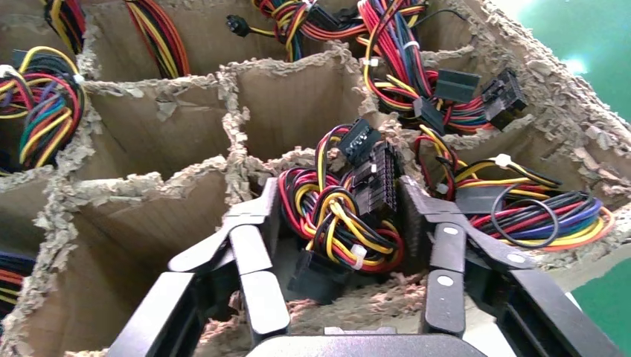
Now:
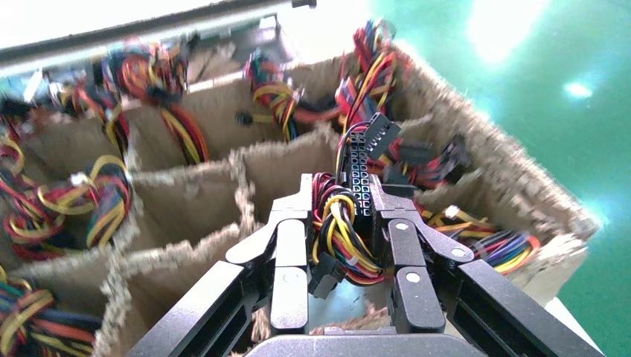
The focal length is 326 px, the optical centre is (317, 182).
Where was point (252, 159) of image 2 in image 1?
[246, 78]
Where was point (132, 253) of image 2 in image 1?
[82, 180]
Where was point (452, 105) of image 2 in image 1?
[504, 32]
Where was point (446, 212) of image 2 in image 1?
[495, 164]
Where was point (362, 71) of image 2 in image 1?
out of view
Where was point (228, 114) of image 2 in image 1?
[217, 18]
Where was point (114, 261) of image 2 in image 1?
[55, 188]
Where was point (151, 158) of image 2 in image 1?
[116, 67]
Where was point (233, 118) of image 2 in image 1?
[224, 24]
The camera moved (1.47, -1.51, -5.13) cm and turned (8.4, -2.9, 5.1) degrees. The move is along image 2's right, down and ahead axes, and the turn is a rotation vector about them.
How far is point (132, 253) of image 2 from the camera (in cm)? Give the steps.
In image 1: (82, 180)
Lens distortion: small
Without the rotation = (82, 180) rotated by (-8.4, 2.9, -5.1) degrees = (106, 247)
Parallax in x = 106 - 132 = -26 px
Pixels from centre = 106 - 317 = -211 px
Depth = (focal length × move right - pixels from centre × move ahead) / parallax = (326 × 1.47 - (-211) × (-5.13)) / (-26) = (479.22 - 1082.43) / (-26) = -603.21 / (-26) = 23.2 cm
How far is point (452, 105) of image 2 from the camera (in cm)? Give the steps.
In image 1: (504, 32)
Lens distortion: small
Without the rotation = (504, 32) rotated by (-8.4, 2.9, -5.1) degrees = (503, 67)
Parallax in x = 503 - 452 = 51 px
Pixels from centre = 503 - 317 = 186 px
Depth = (focal length × move right - pixels from centre × move ahead) / parallax = (326 × 1.47 - 186 × (-5.13)) / 51 = (479.22 - (-954.18)) / 51 = 1433.4 / 51 = 28.1 cm
